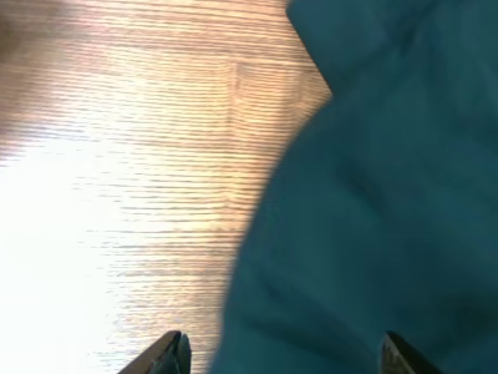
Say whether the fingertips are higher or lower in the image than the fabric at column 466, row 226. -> Lower
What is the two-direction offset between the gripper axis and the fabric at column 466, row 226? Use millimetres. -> Right: 102mm; down: 37mm
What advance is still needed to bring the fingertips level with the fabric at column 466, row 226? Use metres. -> 0.129m
